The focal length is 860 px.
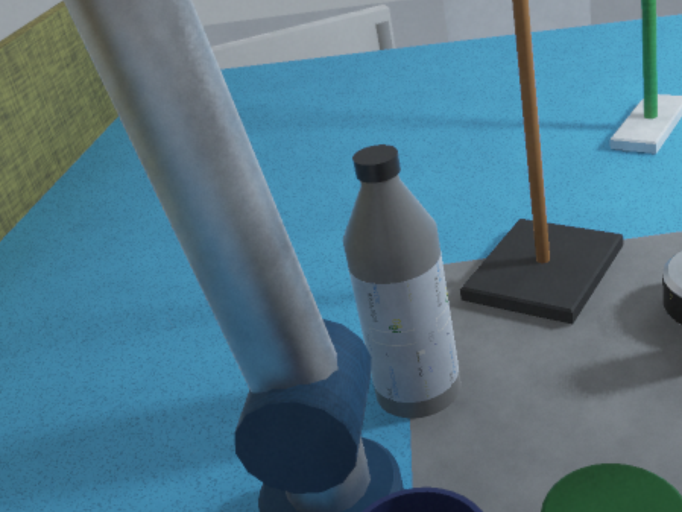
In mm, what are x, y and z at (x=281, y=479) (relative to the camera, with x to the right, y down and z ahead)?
(-33, 125, 498)

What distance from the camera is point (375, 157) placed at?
554 mm

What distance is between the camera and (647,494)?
34.9cm

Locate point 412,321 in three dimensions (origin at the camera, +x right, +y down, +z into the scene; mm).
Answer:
(49, 44, 587)

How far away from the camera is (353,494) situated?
1.724 ft

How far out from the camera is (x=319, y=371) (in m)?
0.481

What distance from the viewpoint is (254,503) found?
1.949ft

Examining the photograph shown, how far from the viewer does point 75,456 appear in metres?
0.671

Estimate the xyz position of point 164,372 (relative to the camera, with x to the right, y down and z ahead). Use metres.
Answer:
(-0.146, 0.097, 0.738)

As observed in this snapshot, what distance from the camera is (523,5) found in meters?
0.623

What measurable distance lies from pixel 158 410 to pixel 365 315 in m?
0.204

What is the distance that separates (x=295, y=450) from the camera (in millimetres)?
484

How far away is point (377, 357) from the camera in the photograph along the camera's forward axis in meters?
0.615
